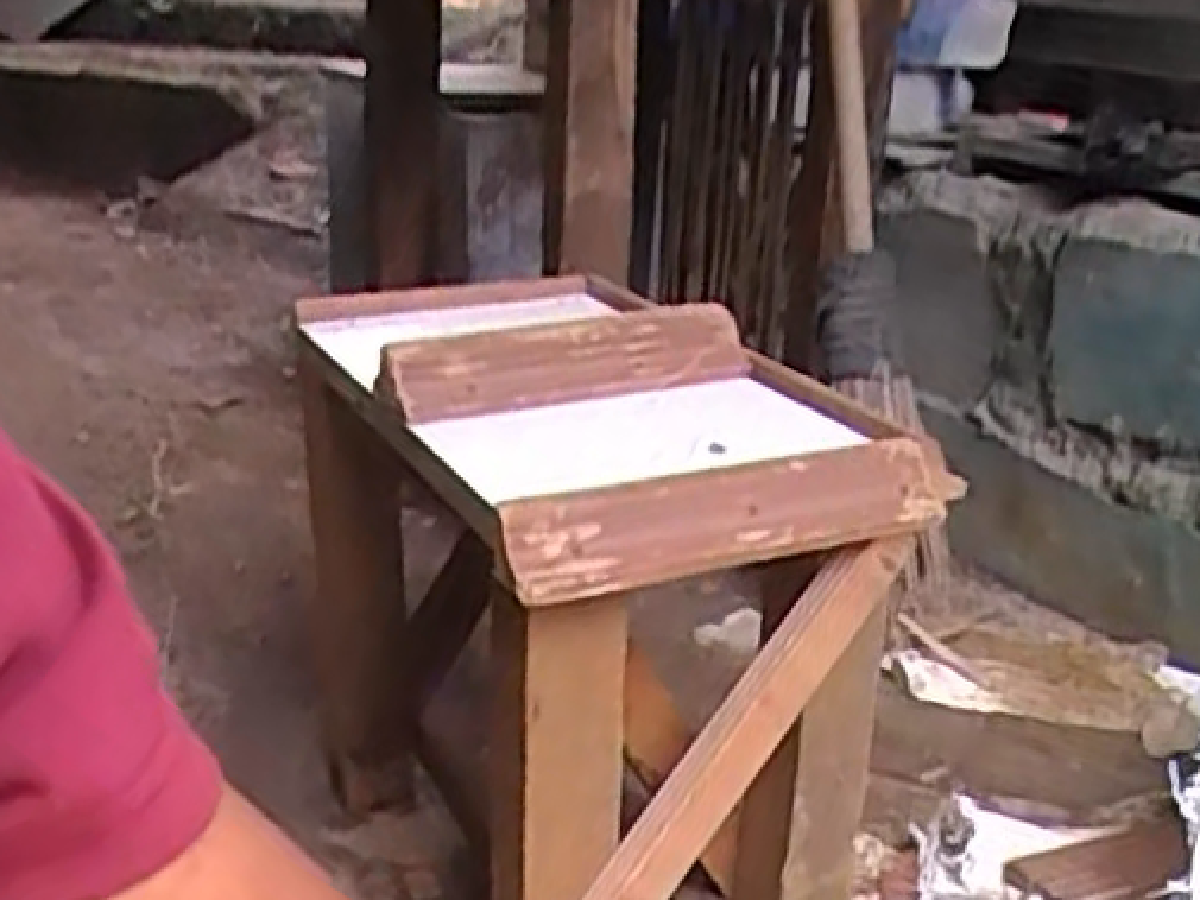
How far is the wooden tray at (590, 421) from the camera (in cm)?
68.2
